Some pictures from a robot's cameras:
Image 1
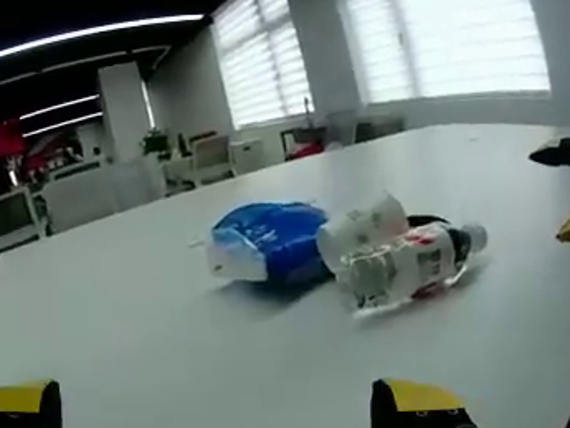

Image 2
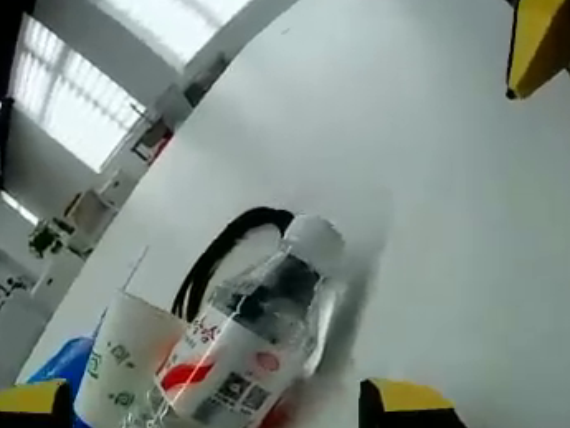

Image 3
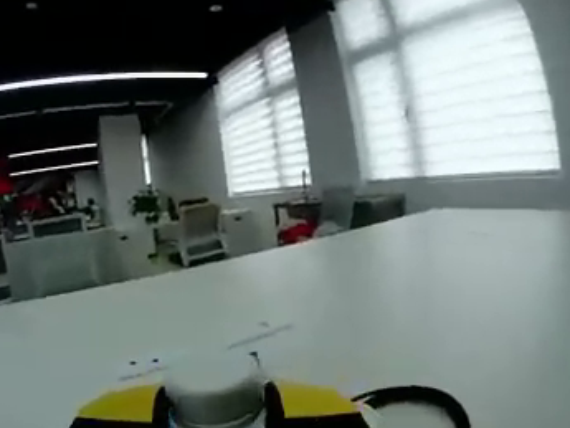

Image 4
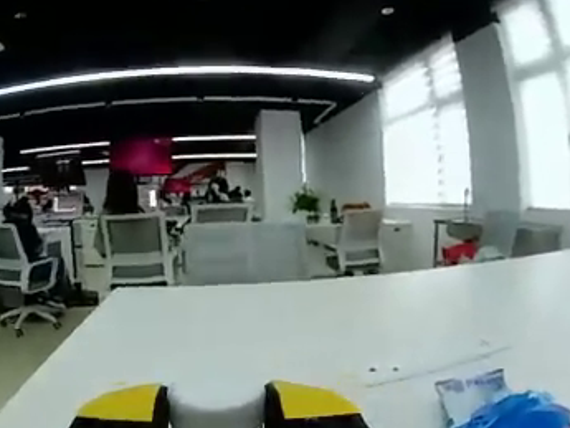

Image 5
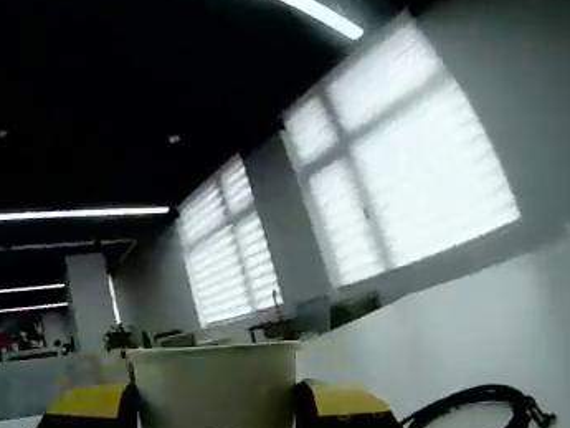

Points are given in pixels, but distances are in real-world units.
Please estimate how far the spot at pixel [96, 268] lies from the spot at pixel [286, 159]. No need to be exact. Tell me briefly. I'd say 408 cm.
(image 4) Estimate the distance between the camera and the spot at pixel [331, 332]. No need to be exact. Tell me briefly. Somewhere near 62 cm.
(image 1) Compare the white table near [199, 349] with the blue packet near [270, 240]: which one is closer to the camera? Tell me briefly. That's the white table.
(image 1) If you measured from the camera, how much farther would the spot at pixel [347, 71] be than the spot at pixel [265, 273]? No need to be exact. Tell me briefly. 266 cm farther.
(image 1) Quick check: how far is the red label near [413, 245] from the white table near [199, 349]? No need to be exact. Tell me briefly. Roughly 22 cm in a straight line.
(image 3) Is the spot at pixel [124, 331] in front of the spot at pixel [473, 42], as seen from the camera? yes
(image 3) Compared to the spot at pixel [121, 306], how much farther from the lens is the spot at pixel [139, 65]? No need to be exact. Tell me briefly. The gap is 309 cm.
